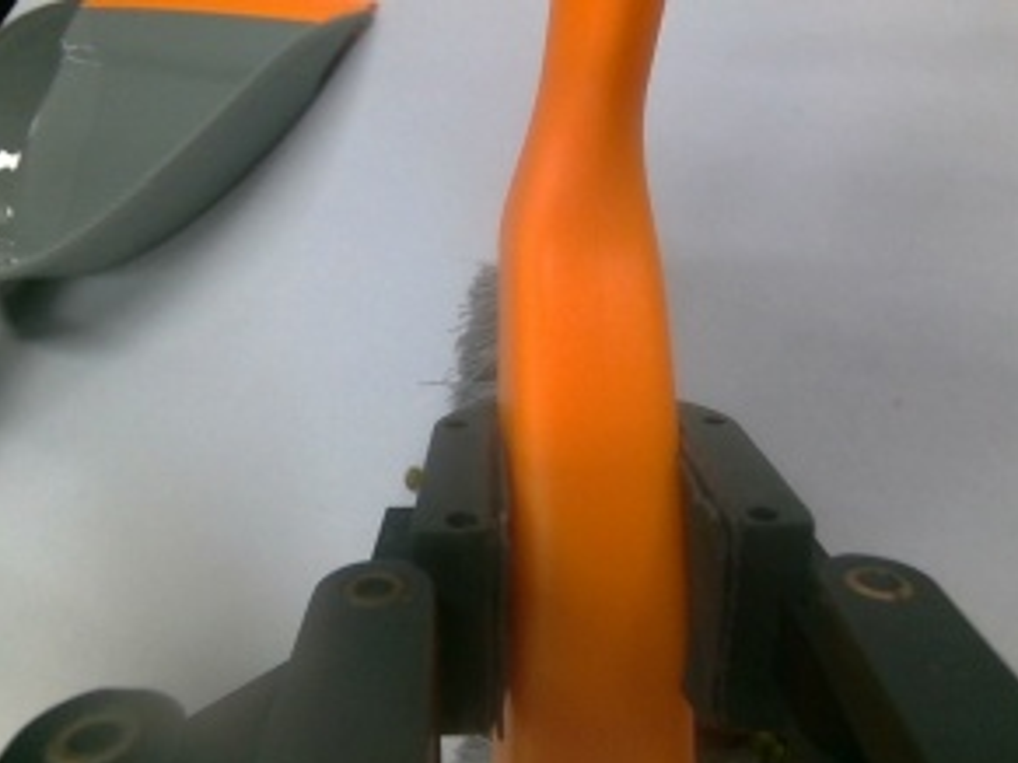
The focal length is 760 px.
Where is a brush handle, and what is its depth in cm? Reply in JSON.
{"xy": [596, 754], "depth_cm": 7.8}
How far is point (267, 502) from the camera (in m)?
0.201
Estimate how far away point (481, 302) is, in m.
0.194
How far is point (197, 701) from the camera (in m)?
0.187
